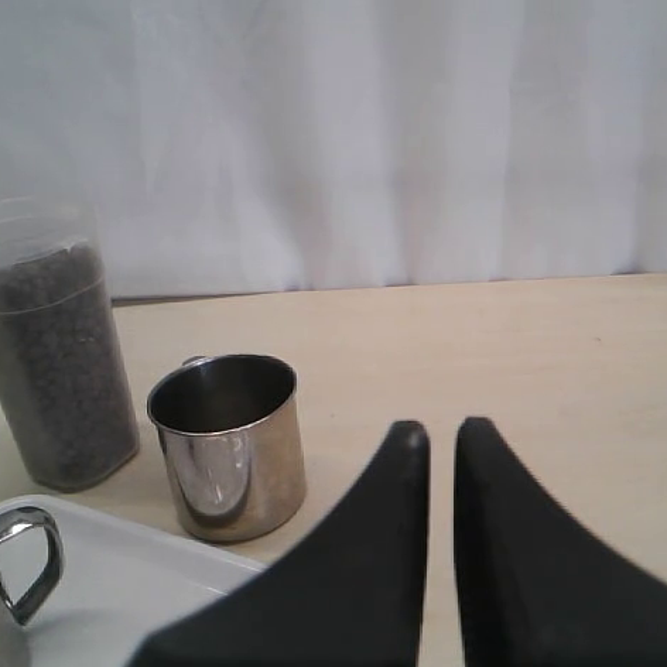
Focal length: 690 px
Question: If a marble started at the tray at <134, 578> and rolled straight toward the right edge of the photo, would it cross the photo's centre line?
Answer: yes

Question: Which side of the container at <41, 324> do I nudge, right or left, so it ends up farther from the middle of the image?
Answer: right

